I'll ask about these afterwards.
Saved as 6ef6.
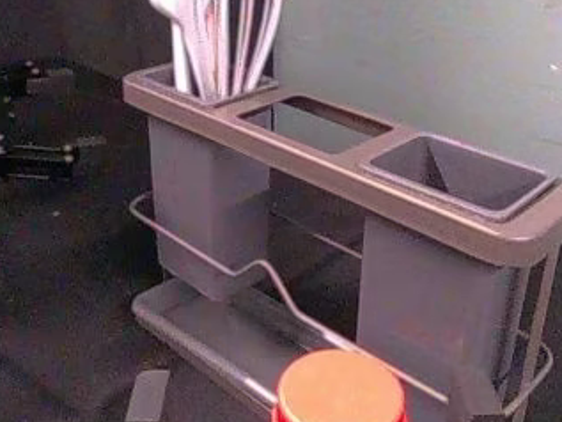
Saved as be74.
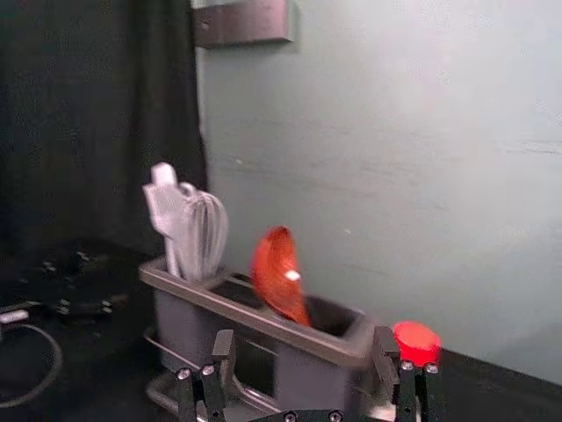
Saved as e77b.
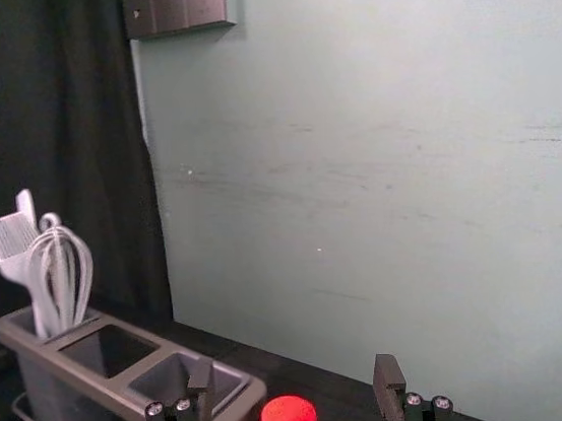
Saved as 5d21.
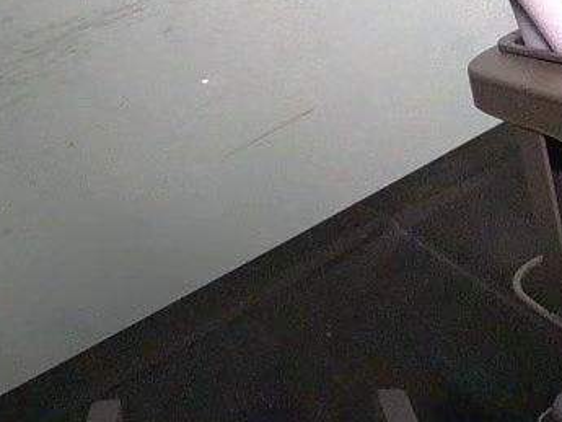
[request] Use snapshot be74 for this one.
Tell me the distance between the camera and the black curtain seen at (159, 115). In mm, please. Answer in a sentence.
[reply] The distance from the camera to the black curtain seen at (159, 115) comes out to 893 mm.
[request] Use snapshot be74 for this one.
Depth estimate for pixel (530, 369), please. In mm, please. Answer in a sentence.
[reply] Relative to the camera, pixel (530, 369) sits at a depth of 731 mm.
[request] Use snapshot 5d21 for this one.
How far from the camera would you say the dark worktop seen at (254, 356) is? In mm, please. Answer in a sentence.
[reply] The picture puts the dark worktop seen at (254, 356) at a depth of 401 mm.
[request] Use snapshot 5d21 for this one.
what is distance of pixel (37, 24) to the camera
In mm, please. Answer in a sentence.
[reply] From the lens, pixel (37, 24) is about 599 mm away.
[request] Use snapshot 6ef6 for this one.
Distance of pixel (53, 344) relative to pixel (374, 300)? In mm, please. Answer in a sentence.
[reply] The real-world distance between pixel (374, 300) and pixel (53, 344) is approximately 222 mm.
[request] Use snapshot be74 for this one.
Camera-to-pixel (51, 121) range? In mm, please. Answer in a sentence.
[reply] Pixel (51, 121) lies at roughly 733 mm from the camera.
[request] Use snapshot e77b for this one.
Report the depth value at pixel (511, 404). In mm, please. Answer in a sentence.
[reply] Pixel (511, 404) sits 709 mm from the camera.
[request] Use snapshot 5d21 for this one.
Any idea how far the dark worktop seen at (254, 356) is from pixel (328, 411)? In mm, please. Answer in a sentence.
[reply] A straight line from the dark worktop seen at (254, 356) to pixel (328, 411) would be 62 mm long.
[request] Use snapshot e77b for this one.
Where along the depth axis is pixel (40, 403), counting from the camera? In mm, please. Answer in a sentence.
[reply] The camera is separated from pixel (40, 403) by 318 mm.
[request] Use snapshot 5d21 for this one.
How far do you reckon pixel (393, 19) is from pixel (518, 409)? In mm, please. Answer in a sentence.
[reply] The direct distance between pixel (393, 19) and pixel (518, 409) works out to 532 mm.
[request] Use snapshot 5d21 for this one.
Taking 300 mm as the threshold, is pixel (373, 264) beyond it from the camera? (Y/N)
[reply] Y
